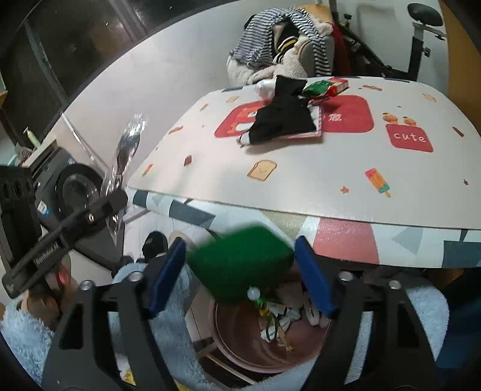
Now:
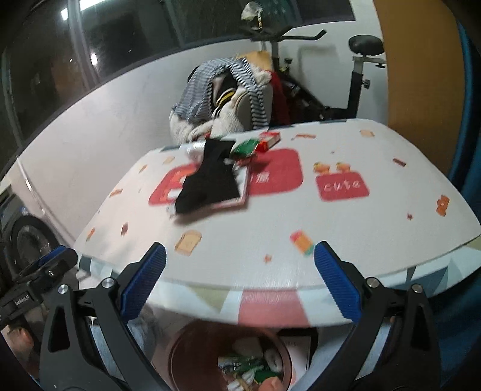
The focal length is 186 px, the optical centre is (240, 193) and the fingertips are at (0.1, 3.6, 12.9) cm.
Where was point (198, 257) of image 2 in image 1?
[274, 183]
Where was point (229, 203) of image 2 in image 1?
[305, 135]
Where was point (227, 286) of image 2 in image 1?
[304, 213]
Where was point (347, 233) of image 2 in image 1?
[415, 180]
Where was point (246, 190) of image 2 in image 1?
[321, 126]
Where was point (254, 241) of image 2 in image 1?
[331, 172]
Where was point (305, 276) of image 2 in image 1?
[379, 211]
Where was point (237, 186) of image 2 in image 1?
[313, 121]
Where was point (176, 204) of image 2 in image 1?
[250, 133]
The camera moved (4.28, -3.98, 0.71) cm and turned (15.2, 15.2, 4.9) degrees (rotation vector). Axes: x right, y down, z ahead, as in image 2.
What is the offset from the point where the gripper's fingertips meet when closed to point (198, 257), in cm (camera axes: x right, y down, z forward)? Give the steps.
In image 1: (274, 183)
Lens distortion: too large to triangulate
Estimated depth ≈ 27.2 cm
Right of the camera ≈ -6.5 cm
Down from the camera ≈ 10.1 cm
From the fingertips = (right, down, depth) − fingertips = (-6.5, 10.1, 27.2) − (0.1, 3.6, 12.9) = (-6.6, 6.5, 14.3) cm
Between the fingers? no
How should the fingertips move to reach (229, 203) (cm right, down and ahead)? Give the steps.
In image 1: (305, 135)
Lens distortion: too large to triangulate
Estimated depth ≈ 32.8 cm
Right of the camera ≈ -2.1 cm
Down from the camera ≈ 1.8 cm
From the fingertips = (right, down, depth) − fingertips = (-2.1, 1.8, 32.8) − (0.1, 3.6, 12.9) = (-2.2, -1.8, 19.9) cm
Between the fingers? no
